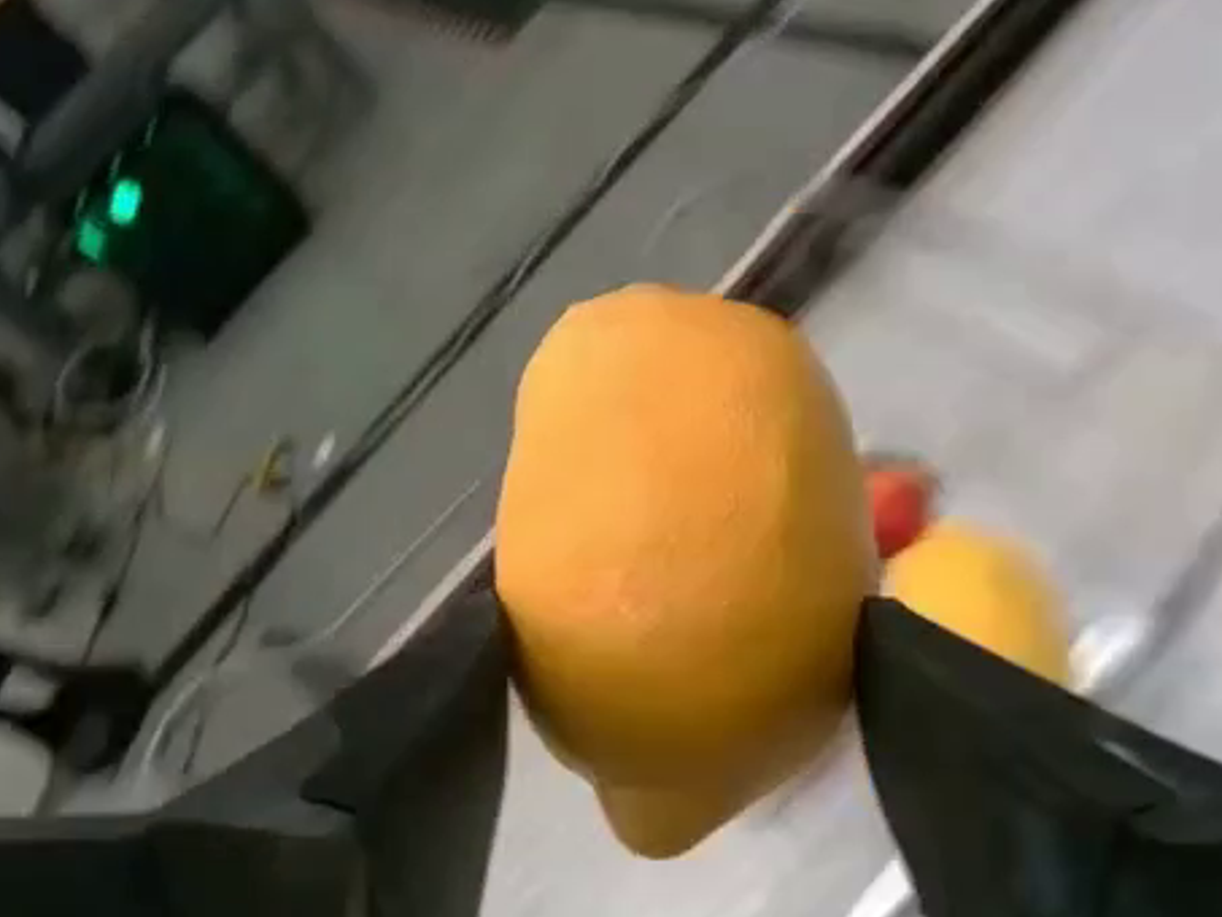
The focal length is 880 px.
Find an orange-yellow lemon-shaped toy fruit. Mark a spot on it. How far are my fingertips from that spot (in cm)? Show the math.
Where the fingertips would meet: pixel (683, 644), depth: about 11.0 cm
Orange-yellow lemon-shaped toy fruit: pixel (681, 562), depth: about 9.4 cm
Ahead = object depth - fingertip depth = 9.4 - 11.0 = -1.6 cm
Right of the fingertips: about -0.2 cm
Down from the fingertips: about -1.2 cm
Total distance = sqrt(ahead^2 + right^2 + down^2) = sqrt((-1.6)^2 + (-0.2)^2 + (-1.2)^2) = 2.0 cm
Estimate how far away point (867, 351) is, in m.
0.339
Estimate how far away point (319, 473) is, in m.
1.934
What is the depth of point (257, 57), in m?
2.840
